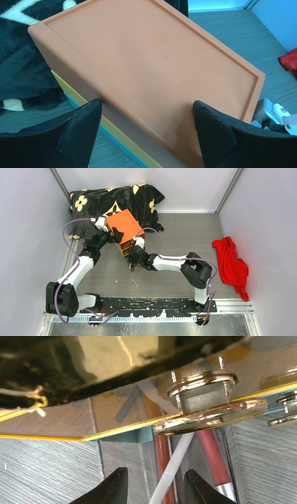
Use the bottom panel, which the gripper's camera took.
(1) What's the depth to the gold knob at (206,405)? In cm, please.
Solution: About 8.7 centimeters.
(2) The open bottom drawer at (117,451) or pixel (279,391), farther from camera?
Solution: The open bottom drawer at (117,451).
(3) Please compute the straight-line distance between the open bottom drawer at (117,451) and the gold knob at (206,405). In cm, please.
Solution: About 15.8 centimeters.
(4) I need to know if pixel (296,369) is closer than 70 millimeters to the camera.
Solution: No.
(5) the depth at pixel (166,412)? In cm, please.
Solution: About 12.5 centimeters.
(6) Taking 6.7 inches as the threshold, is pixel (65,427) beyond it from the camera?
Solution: No.
